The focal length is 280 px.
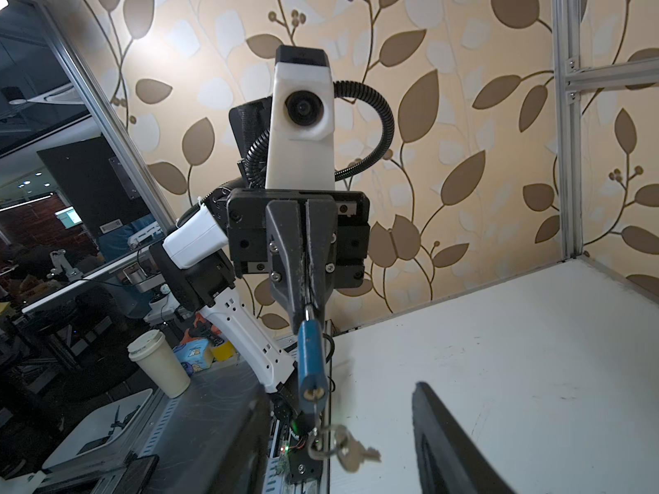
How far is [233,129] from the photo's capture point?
10.87 inches

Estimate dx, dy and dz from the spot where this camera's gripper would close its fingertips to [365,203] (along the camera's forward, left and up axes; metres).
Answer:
(0.116, -0.025, 0.080)

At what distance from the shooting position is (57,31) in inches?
23.94

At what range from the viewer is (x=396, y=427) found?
1.756ft

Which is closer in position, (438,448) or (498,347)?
(438,448)

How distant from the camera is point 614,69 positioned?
0.49 metres

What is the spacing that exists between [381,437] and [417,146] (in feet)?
2.01

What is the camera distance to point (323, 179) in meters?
0.20

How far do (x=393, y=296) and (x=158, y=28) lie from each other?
2.825 ft

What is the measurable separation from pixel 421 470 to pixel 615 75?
74.6 cm

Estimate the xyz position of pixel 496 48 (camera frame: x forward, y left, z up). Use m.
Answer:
(0.603, -0.380, 0.423)

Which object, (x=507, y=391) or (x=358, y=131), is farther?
(x=358, y=131)

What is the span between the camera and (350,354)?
742 millimetres

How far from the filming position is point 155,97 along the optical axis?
2.187ft

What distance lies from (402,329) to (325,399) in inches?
28.00

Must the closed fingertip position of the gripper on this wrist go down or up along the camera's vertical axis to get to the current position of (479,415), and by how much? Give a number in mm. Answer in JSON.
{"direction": "down", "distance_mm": 238}

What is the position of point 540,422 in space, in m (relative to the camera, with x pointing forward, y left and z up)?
(0.451, -0.353, -0.273)

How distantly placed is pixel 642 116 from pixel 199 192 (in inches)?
38.32

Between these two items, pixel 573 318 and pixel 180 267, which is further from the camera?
pixel 573 318

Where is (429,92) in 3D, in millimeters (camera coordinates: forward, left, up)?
(640, -240, 344)

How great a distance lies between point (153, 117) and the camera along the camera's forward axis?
68.2 centimetres

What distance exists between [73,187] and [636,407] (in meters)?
1.25

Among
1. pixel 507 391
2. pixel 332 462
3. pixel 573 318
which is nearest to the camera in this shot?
pixel 332 462

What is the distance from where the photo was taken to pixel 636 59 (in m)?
0.47

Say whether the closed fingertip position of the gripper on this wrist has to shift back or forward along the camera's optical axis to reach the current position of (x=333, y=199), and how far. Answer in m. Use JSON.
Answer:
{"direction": "forward", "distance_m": 0.101}

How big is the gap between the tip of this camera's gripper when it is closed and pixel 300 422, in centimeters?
53.6

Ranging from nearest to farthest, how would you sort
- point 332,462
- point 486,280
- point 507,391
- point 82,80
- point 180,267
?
point 332,462
point 180,267
point 507,391
point 82,80
point 486,280
